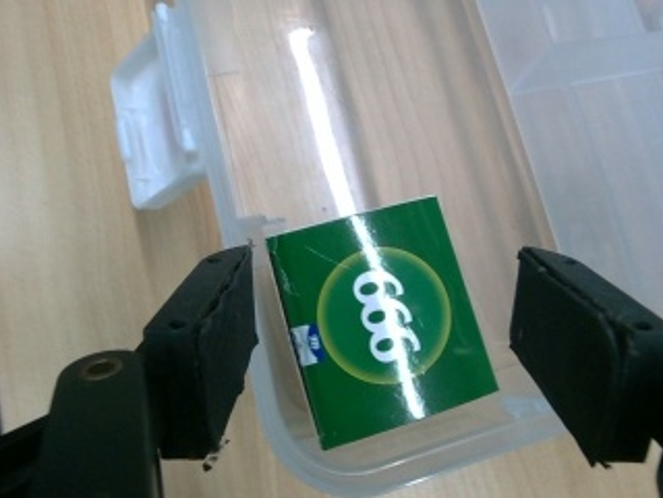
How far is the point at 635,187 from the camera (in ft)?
0.967

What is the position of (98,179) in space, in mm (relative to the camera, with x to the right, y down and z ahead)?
(-130, -39, 255)

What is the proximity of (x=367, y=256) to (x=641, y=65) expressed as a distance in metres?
0.283

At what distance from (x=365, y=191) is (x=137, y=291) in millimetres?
140

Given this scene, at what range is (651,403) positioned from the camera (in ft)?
0.222

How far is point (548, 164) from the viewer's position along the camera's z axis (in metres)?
0.290

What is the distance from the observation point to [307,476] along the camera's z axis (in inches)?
5.94

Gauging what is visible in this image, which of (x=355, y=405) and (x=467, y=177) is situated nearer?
(x=355, y=405)

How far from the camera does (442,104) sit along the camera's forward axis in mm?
290

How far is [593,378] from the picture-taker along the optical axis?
73 millimetres

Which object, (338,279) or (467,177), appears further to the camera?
(467,177)

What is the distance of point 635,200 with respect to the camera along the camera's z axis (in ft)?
0.961

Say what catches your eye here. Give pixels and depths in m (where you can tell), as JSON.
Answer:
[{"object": "green box", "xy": [384, 316], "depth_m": 0.177}, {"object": "clear bin", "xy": [218, 177]}]

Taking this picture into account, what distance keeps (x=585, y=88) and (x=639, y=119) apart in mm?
44

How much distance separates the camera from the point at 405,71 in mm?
291

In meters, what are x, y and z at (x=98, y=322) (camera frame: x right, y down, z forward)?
(-0.122, 0.039, 0.240)

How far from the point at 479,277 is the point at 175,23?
206 millimetres
